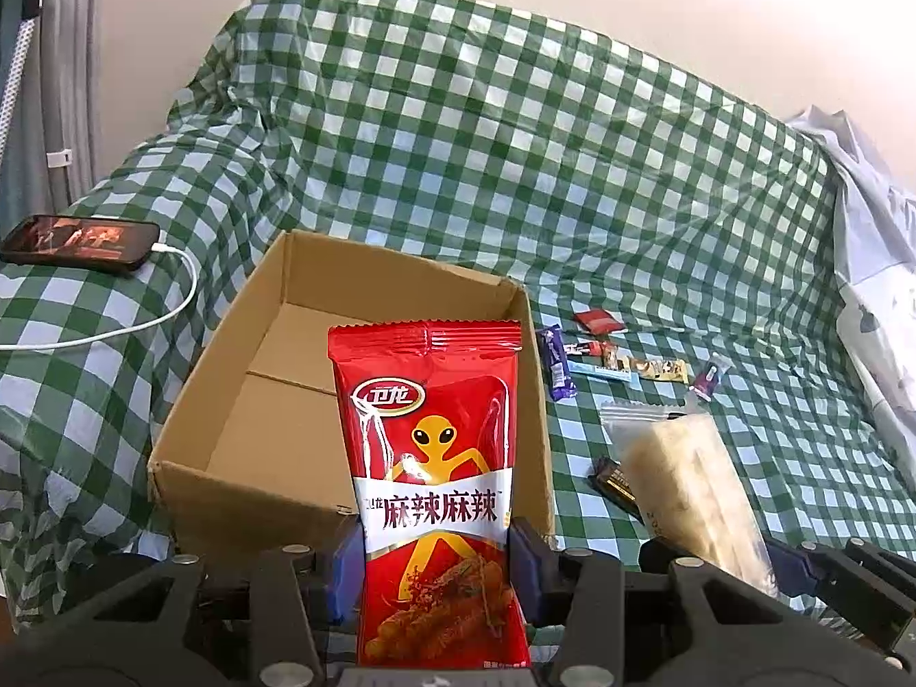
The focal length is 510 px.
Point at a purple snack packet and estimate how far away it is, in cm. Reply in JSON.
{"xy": [558, 374], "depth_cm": 65.1}
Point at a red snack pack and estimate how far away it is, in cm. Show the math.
Pixel: (425, 393)
Endpoints: (356, 496), (510, 493)
Size in the image = √((510 − 356)² + (496 − 493)²) = 154 px
Real size ≈ 4.7 cm
Distance = focal length × real size ÷ size in the image = 510 × 4.7 ÷ 154 = 15.6 cm
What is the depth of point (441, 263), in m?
0.556
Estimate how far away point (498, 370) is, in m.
0.159
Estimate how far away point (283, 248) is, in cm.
53.5
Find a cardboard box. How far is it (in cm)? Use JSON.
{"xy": [249, 470], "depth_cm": 42.4}
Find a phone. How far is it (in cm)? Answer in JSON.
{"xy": [101, 244], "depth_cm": 37.0}
